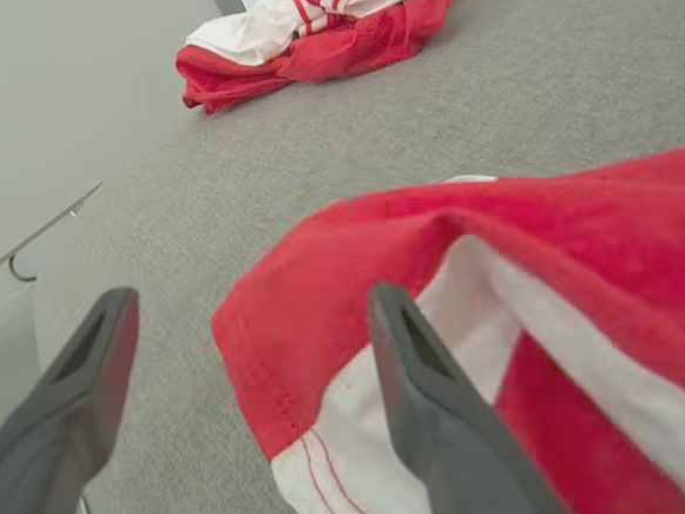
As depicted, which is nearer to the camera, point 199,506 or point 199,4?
point 199,506

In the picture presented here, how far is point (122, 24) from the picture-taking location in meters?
1.021

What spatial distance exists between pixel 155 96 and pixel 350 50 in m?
0.871

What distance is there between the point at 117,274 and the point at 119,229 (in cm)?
5.6

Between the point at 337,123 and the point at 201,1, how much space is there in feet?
2.929

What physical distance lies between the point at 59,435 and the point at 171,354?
0.655ft

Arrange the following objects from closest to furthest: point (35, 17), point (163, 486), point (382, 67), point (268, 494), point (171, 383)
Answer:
point (268, 494)
point (163, 486)
point (171, 383)
point (382, 67)
point (35, 17)

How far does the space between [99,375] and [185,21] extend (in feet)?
3.650

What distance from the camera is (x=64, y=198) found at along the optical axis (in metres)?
1.080

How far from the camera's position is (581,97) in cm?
23.8

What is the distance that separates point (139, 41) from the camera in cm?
104.6

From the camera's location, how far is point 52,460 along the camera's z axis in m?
0.070

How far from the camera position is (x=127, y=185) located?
44.1 cm

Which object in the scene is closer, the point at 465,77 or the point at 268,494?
the point at 268,494

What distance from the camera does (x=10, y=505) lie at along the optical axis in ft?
0.204

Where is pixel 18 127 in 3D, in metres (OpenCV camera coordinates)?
(-0.588, -0.237, 0.997)

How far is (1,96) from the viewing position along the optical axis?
0.965 metres

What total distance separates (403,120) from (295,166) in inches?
2.48

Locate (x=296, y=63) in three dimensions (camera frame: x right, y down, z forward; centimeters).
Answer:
(-2.9, -11.9, 35.8)

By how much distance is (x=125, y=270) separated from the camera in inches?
13.48

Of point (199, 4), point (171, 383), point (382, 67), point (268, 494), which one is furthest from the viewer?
point (199, 4)

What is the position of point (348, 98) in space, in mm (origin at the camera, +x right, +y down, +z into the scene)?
(2, -90, 336)

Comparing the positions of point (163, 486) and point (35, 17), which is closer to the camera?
point (163, 486)
